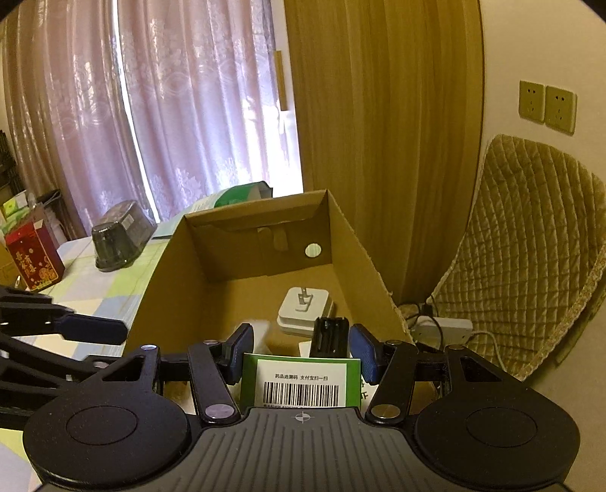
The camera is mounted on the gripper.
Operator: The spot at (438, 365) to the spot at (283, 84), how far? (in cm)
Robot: 95.9 cm
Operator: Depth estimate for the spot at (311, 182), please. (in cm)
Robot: 65.3 cm
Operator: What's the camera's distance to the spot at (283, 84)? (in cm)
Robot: 80.4 cm
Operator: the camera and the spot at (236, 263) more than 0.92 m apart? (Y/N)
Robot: N
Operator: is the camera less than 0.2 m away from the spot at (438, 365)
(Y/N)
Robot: Y
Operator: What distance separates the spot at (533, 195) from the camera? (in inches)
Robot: 16.3 in
